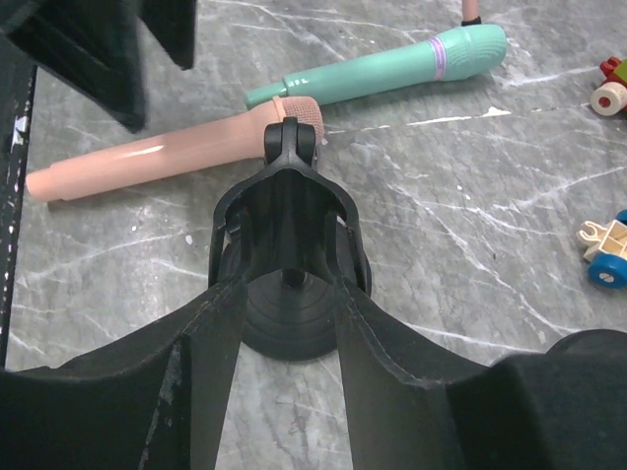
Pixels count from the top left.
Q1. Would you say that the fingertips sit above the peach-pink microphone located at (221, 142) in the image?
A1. no

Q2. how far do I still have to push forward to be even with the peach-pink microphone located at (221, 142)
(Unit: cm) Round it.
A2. 19 centimeters

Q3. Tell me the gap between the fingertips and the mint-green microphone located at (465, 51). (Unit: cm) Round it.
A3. 32 centimeters

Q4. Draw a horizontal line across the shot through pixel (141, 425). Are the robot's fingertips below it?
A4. no

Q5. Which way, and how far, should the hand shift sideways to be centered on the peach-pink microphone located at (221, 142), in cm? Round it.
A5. left 6 centimeters

